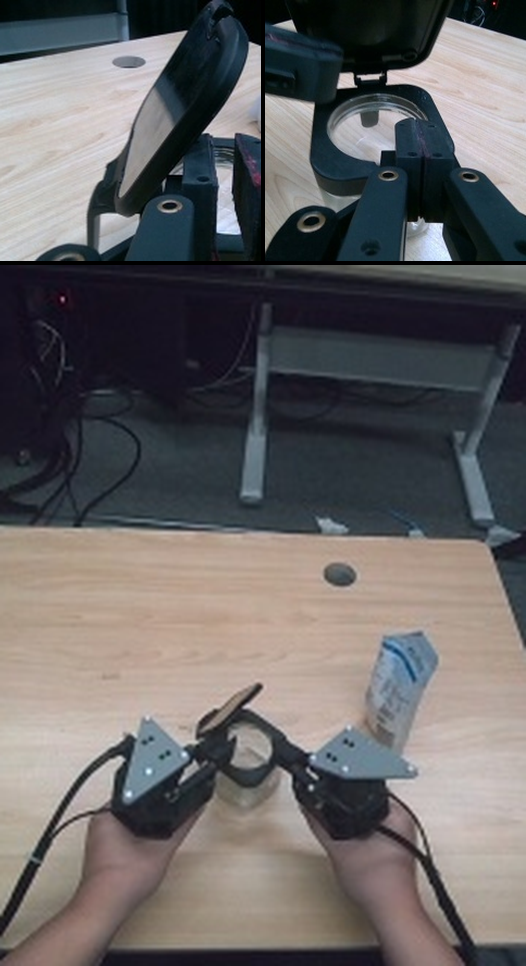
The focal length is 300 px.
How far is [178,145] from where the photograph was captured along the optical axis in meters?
0.089

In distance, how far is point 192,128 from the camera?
0.086m

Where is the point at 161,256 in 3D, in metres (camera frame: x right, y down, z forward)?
(0.006, 0.024, 0.056)

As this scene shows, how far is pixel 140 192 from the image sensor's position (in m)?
0.102

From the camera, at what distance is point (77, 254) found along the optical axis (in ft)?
0.201

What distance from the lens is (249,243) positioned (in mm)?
79

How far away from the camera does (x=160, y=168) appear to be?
0.310 ft

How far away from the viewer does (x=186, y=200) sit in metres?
0.072

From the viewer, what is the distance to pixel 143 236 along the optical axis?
62 mm

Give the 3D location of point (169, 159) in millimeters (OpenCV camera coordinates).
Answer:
(12, 9, 92)

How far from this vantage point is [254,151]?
9.4 cm
